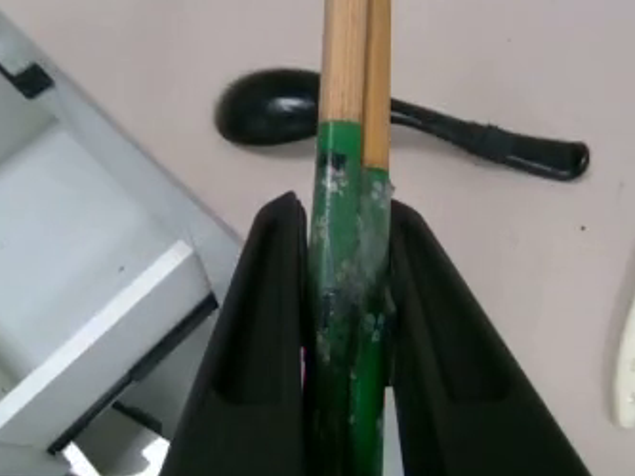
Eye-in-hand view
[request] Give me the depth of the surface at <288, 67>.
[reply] About 28.9 centimetres.
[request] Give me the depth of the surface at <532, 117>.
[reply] About 30.2 centimetres.
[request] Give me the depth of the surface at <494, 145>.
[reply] About 27.8 centimetres.
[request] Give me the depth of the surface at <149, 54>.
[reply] About 30.9 centimetres.
